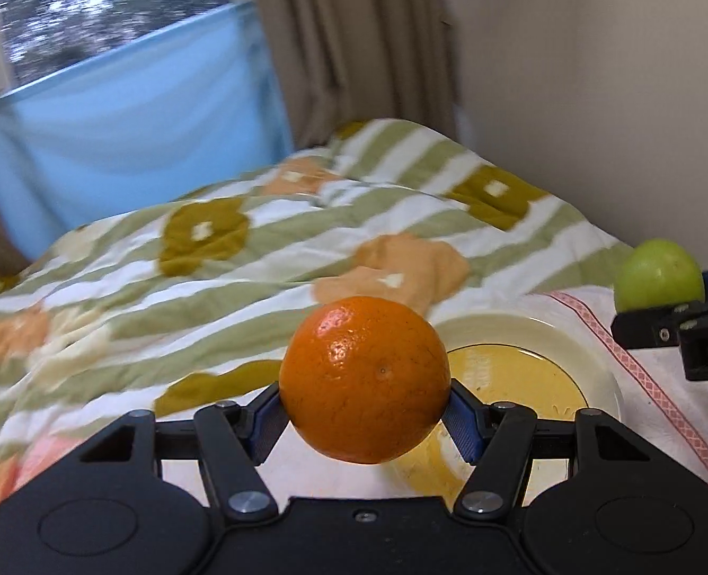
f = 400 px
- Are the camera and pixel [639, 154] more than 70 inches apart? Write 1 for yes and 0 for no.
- 0
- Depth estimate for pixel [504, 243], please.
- 28.7 inches.
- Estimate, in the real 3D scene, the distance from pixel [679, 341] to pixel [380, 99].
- 48.4 inches.
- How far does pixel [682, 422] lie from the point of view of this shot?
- 9.2 inches.
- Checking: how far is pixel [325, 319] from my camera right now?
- 5.1 inches.
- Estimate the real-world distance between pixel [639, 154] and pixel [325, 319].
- 37.2 inches.
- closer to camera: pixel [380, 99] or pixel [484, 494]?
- Pixel [484, 494].
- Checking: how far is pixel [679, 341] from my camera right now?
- 4.1 inches.
